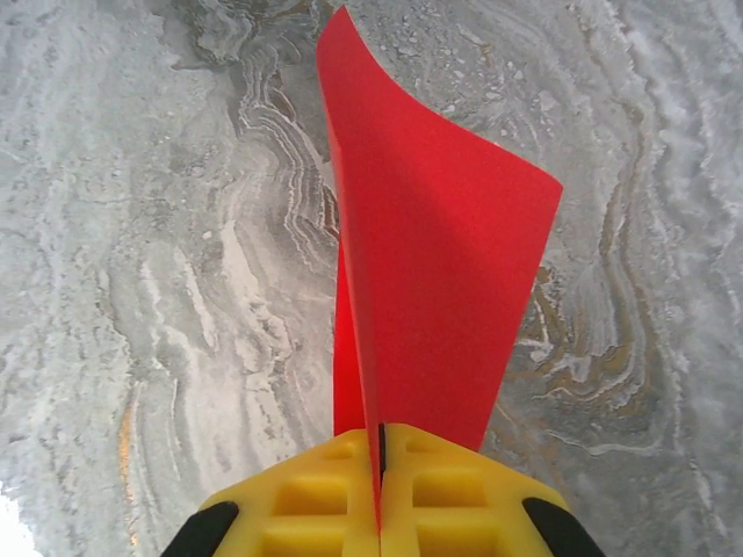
1. How far should the hand move laterally to line up with the paper plane at (430, 267)?
Right 1.6 cm.
2. How much approach distance remains between the fingertips and the paper plane at (430, 267)?
5.4 cm.
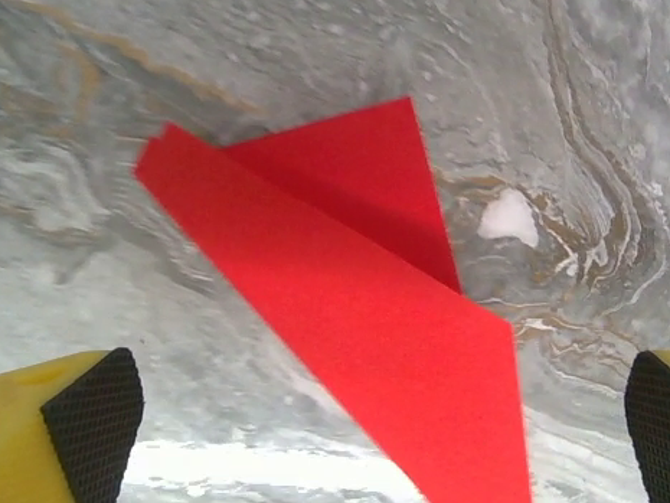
3. How far should the hand move laterally to line up with the marble at (509, 216)?
Right 4.2 cm.
4. How much approach distance remains between the fingertips and the paper plane at (368, 313)?
6.4 cm.
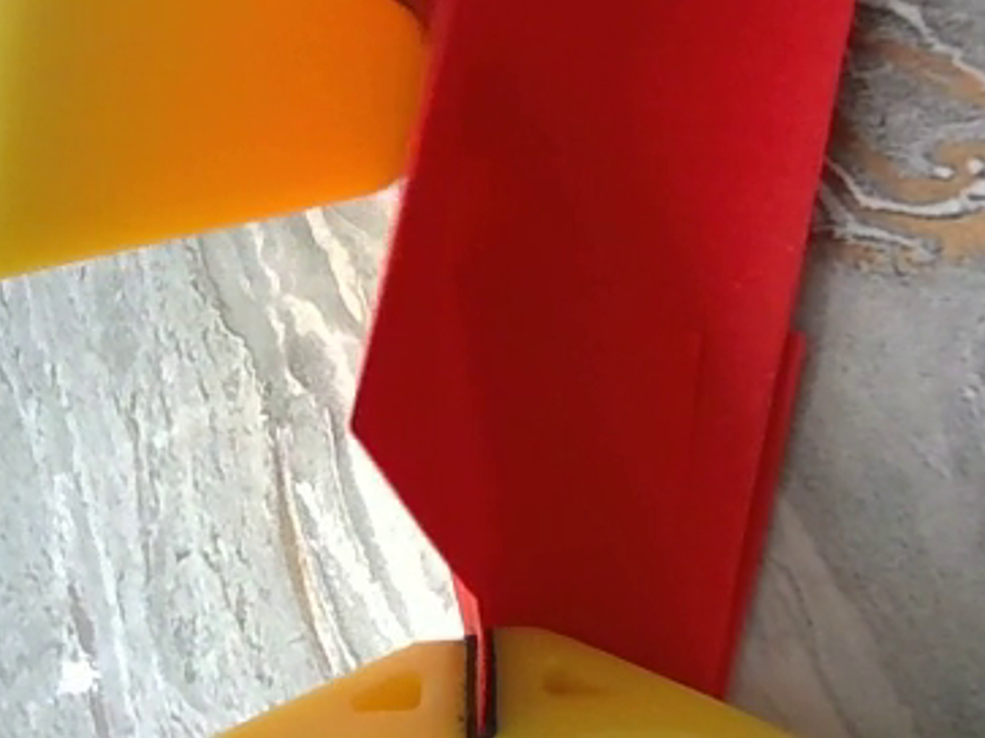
5. How far should the hand move laterally to line up with the folded strip at (682, 126)?
Right 1.5 cm.
6. How much approach distance remains between the fingertips and the folded strip at (682, 126)?
0.7 cm.
